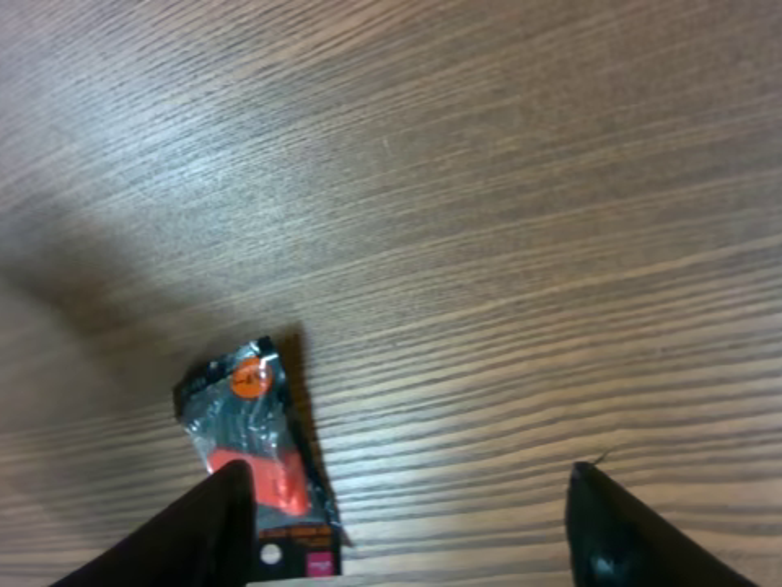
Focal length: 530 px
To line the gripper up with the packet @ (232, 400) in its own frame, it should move 9 centimetres to the left and 8 centimetres down.
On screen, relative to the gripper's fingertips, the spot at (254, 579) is lower.
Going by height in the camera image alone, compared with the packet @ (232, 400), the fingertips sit lower.
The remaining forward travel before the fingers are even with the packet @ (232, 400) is 14 centimetres.
